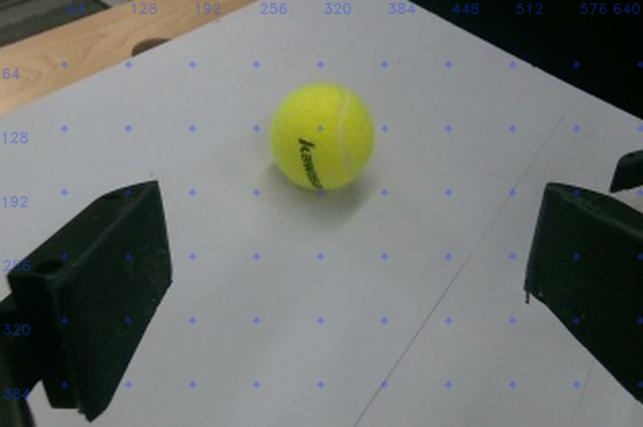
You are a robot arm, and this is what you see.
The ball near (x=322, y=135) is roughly 0.062 meters across.
